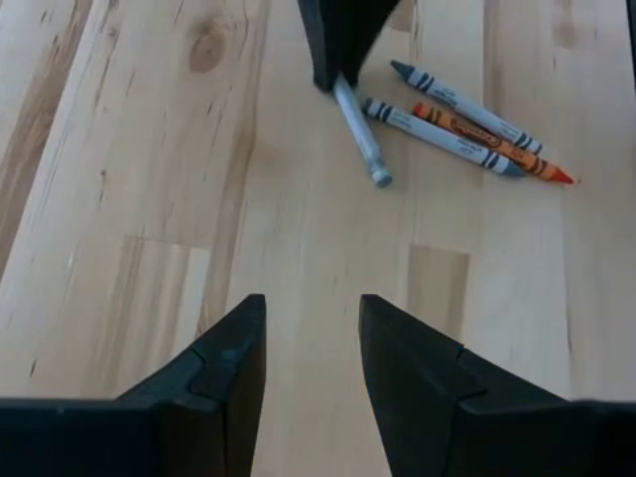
quick check: the surface at 411,115 or the surface at 39,384 closer to cam?

The surface at 39,384.

Estimate the camera's range to the surface at 428,31.

10.1 inches.

how far away is the surface at 396,158 from the camera in this shot

9.0 inches.

If you stretched a string from the surface at 428,31 straight to the surface at 517,255, how long would it be?

5.4 inches.

How far is the surface at 517,255 from where the picture was taken?

9.0 inches.

For this image, determine the depth of the surface at 455,305.

8.4 inches.

I want to know how far the surface at 411,115 is from the surface at 615,396.

6.6 inches.

If I'm looking through this camera, how far away is the surface at 615,396?

8.5 inches.

